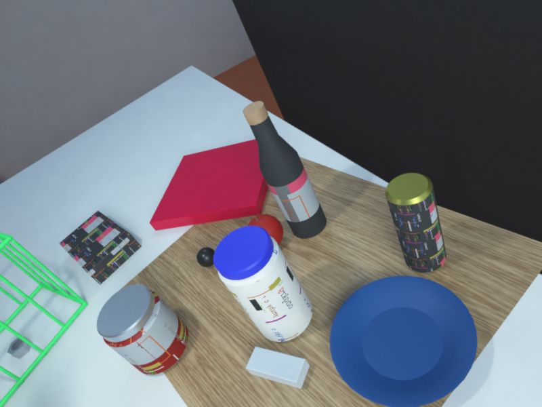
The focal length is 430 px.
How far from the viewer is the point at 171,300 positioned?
2.301 feet

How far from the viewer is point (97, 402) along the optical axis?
612mm

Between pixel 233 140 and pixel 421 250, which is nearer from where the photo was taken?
pixel 421 250

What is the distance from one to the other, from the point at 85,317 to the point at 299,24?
0.906 meters

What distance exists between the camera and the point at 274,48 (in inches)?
56.40

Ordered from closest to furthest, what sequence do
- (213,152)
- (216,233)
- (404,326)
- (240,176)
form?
(404,326) → (216,233) → (240,176) → (213,152)

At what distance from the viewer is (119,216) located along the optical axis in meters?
0.959

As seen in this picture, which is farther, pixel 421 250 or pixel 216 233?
pixel 216 233

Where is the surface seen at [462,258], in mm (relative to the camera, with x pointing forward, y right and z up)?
(551, 247, -70)

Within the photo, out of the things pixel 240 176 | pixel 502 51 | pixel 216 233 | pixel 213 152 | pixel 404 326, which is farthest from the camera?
pixel 213 152

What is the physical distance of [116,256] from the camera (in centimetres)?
81.3

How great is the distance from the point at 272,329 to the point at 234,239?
12.7cm

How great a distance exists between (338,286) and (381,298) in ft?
0.227

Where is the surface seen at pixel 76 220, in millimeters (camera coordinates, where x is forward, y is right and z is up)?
(1022, -464, -41)

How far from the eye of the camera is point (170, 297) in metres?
0.708

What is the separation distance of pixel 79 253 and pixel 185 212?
0.226 m

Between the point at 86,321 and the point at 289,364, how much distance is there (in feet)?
1.365

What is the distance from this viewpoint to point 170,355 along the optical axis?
591mm

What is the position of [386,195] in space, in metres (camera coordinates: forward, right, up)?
(0.497, 0.134, 0.009)

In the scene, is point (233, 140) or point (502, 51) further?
point (233, 140)

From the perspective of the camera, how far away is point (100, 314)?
582 mm

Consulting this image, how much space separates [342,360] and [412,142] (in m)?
0.690

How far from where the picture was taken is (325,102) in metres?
1.337
